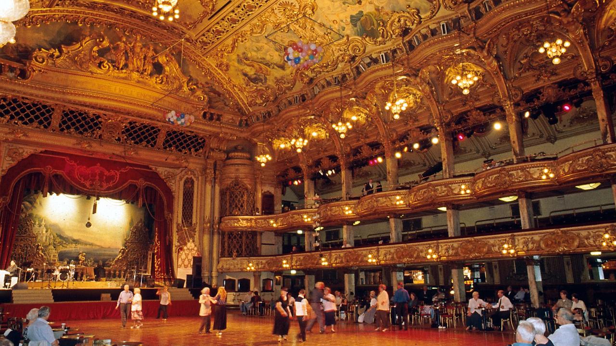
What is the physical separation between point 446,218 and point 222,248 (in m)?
12.3

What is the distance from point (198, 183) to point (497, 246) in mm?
15782

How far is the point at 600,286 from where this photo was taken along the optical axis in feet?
58.8

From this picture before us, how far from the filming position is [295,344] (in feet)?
33.6

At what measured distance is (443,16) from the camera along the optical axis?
52.7ft

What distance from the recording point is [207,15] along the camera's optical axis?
1930 centimetres

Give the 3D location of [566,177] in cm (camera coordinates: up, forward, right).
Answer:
(-15, 1431, 827)

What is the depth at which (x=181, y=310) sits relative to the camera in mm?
19719

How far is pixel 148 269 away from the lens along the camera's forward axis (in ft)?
76.7

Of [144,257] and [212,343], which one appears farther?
[144,257]

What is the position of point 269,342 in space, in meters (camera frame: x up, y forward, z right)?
(-3.99, 10.51, -0.90)

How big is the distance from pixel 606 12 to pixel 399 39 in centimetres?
676

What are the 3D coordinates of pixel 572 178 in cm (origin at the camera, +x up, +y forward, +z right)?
(-16, 1414, 837)

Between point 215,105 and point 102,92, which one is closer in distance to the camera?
point 102,92

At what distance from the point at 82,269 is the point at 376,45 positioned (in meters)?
17.1

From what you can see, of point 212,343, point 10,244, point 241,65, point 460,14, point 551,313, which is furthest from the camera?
point 241,65

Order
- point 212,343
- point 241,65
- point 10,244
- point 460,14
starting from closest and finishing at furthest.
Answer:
point 212,343, point 460,14, point 10,244, point 241,65

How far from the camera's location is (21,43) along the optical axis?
18.9 metres

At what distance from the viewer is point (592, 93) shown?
15133 mm

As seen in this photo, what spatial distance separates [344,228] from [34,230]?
48.6ft

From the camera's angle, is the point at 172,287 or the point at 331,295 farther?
the point at 172,287

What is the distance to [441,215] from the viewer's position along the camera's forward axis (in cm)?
2422

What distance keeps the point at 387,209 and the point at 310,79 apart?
7.18m
